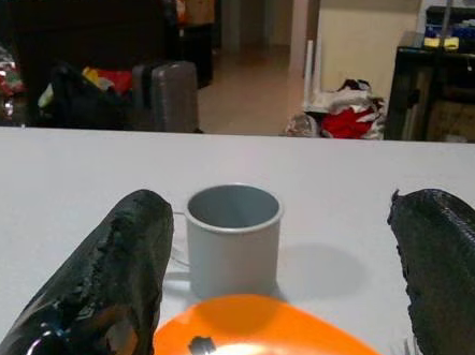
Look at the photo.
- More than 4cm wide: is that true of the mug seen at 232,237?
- yes
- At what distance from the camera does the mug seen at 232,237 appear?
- 0.327m
